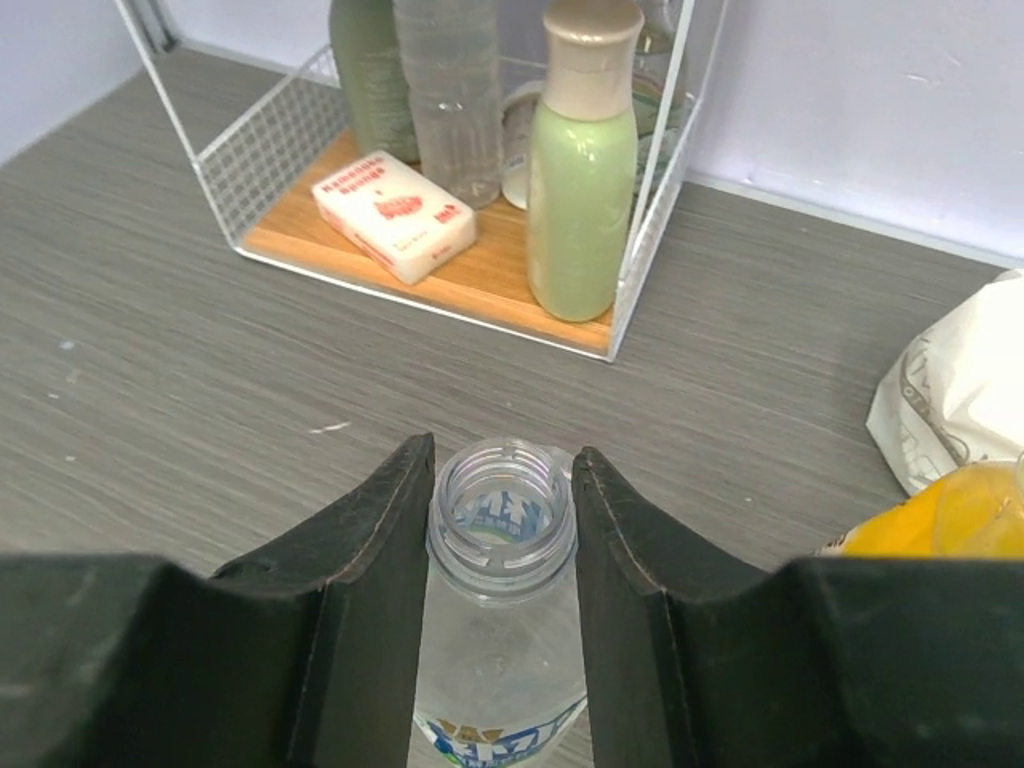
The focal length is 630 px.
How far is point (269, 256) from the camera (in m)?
0.468
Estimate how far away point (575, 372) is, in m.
0.414
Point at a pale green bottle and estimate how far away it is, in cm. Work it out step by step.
Pixel: (584, 124)
Edges: (530, 158), (635, 162)
Span in the image = √((635 − 530)² + (162 − 158)²) = 105 px
Physical span ≈ 5.7 cm
Depth = focal length × physical span / span in the image = 630 × 5.7 / 105 = 34.2 cm
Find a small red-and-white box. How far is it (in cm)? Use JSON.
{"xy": [396, 215], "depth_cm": 44.0}
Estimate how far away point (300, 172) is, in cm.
51.1
